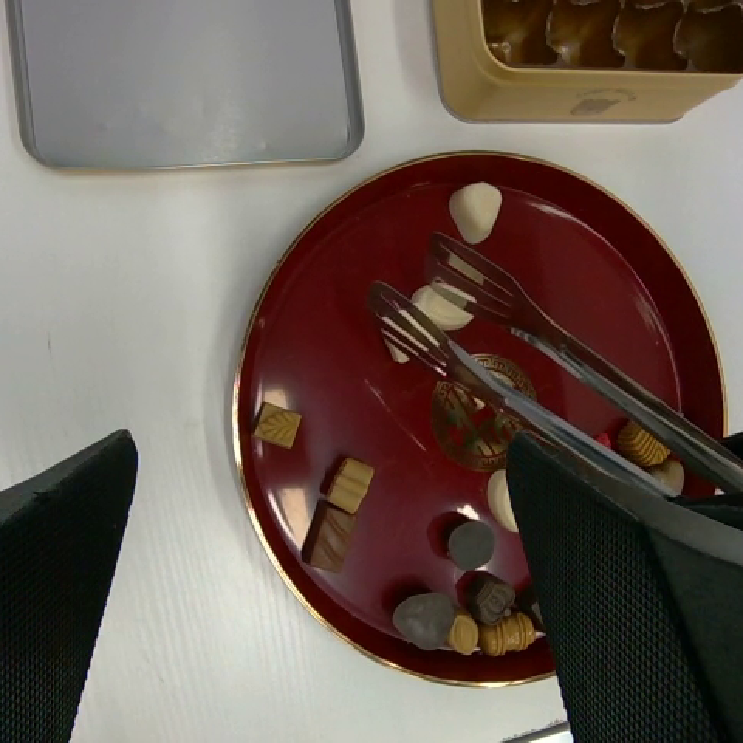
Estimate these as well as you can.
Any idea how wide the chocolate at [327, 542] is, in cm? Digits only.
2
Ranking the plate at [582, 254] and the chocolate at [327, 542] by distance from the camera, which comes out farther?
plate
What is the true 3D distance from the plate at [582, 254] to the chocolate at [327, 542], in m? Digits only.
0.24
